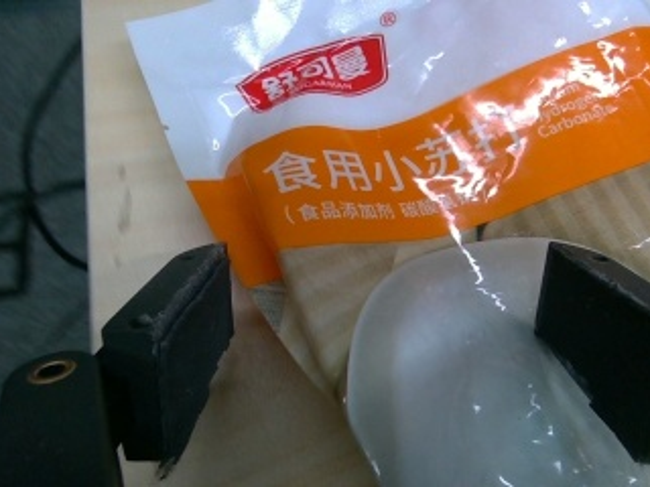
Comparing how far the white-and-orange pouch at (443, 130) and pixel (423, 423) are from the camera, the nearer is pixel (423, 423).
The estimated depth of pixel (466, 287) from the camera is 9.4 cm.
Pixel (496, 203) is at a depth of 11.0 cm.
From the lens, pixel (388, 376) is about 8.8 cm away.
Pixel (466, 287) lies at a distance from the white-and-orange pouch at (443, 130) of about 4.9 cm.
